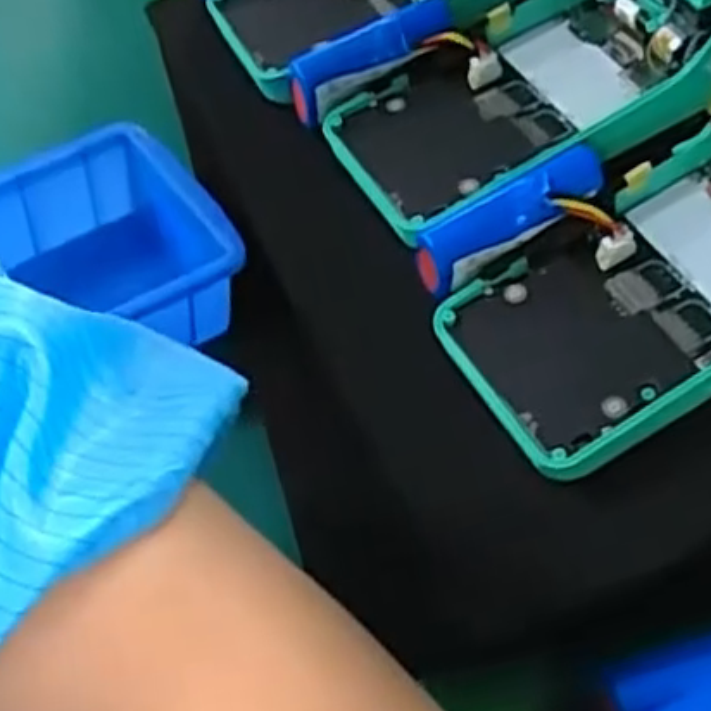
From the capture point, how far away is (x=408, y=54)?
40.0 cm

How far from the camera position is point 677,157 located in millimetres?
362

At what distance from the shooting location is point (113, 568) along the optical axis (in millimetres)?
212

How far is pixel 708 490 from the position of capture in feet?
1.090

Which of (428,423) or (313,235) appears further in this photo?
(313,235)

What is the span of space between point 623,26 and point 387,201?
4.91 inches

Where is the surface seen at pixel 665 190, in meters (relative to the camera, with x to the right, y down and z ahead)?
(0.112, -0.060, 0.369)

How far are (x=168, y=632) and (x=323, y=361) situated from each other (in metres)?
0.182

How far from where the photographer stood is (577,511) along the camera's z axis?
1.124ft

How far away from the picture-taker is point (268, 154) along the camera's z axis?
43.8 cm

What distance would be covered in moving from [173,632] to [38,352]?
62 millimetres

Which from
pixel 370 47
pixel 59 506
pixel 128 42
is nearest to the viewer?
pixel 59 506

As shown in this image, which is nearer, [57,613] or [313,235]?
[57,613]

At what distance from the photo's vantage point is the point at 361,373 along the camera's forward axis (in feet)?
1.220

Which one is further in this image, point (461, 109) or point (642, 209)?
point (461, 109)

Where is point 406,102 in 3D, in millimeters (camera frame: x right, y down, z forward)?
(21, -102, 409)

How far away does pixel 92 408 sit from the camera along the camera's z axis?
0.218 m

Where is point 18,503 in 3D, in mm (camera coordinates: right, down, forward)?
(-64, 28, 196)

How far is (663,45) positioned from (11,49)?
0.508m

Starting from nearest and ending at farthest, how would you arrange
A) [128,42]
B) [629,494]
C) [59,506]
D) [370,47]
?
[59,506] < [629,494] < [370,47] < [128,42]

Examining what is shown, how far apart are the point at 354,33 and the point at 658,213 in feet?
0.454

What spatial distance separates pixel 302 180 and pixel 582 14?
0.135 metres

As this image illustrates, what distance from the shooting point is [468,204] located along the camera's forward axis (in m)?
0.362
